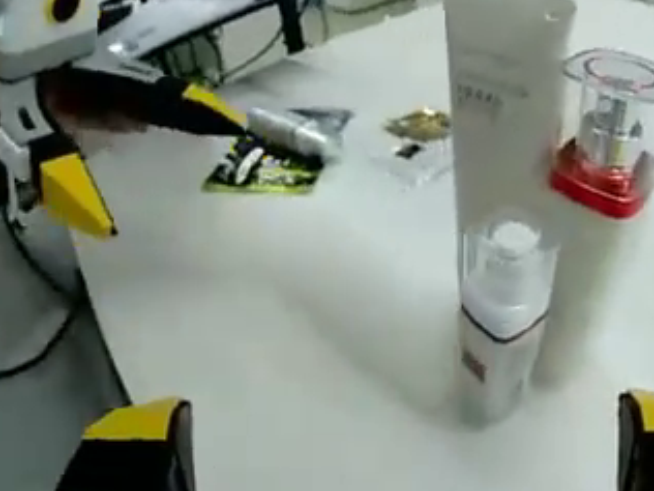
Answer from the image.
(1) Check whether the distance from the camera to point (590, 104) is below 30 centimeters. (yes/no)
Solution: yes
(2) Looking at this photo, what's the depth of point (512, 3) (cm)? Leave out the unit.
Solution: 13
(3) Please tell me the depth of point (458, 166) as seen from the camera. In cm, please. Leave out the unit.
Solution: 19
